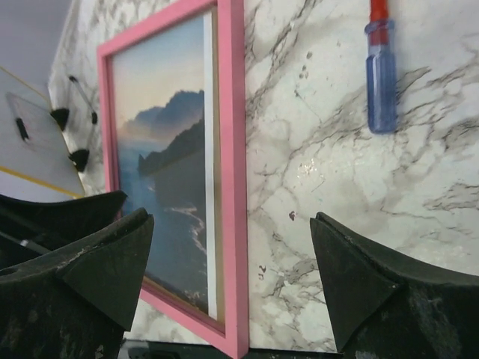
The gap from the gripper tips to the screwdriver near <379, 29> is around 181mm.
